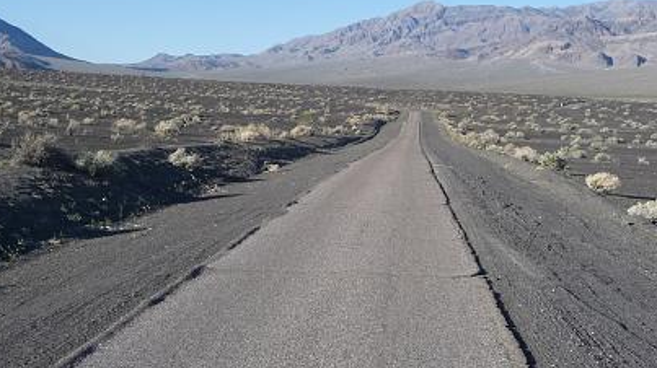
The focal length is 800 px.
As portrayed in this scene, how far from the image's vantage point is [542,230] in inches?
637

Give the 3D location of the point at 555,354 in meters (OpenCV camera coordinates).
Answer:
(2.17, 1.63, 7.80)

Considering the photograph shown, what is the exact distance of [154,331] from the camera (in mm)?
8137

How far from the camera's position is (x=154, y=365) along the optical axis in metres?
7.13

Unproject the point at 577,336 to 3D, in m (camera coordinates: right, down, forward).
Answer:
(2.60, 1.58, 8.49)

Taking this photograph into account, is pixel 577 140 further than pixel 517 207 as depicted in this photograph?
Yes

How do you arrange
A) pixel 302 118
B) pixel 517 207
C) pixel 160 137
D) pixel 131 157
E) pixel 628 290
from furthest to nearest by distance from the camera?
pixel 302 118, pixel 160 137, pixel 131 157, pixel 517 207, pixel 628 290

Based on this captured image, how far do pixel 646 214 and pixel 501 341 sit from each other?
11.6 meters

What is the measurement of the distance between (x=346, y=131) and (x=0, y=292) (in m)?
48.3

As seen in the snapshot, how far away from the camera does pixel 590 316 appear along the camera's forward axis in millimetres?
9364

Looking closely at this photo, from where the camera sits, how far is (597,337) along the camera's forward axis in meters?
8.49

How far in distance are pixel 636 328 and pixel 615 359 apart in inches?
54.2

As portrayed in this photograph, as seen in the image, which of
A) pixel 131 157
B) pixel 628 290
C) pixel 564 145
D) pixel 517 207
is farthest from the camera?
pixel 564 145

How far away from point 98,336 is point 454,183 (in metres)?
17.4

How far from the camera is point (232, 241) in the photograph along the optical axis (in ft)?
44.4

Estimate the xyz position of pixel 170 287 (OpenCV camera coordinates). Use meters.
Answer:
(-1.97, 1.28, 10.05)

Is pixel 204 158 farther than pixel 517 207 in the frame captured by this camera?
Yes

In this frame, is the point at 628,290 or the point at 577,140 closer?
the point at 628,290

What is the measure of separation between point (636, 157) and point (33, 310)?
3651cm

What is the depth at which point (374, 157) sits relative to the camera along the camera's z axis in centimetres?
3591

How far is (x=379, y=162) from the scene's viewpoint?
107ft

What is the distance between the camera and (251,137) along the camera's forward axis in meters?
38.6

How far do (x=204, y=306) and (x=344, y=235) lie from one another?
17.5ft
